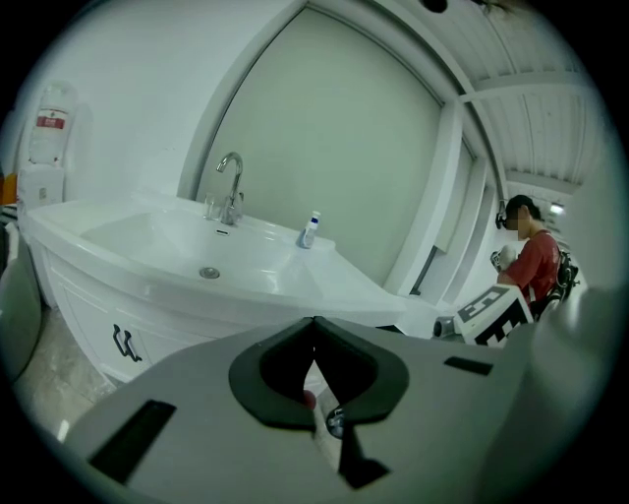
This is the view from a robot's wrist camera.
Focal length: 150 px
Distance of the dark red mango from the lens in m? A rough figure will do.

Not in this picture

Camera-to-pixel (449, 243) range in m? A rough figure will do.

1.53

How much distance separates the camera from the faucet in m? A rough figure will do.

0.50

